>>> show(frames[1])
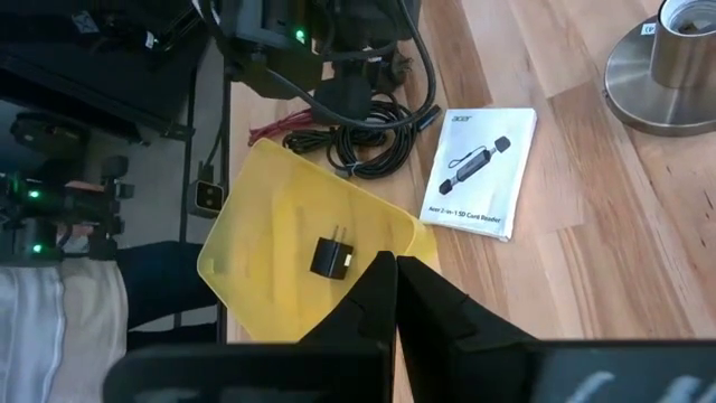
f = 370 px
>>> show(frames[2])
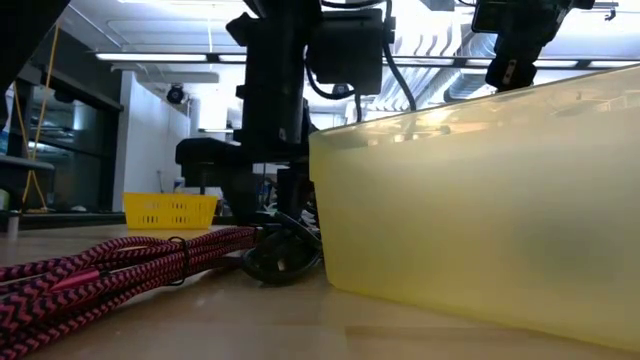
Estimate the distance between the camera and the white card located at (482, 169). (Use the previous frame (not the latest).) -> About 334 mm
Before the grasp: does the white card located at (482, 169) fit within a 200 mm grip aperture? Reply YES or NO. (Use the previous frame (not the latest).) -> YES
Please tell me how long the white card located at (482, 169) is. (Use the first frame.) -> About 119 mm
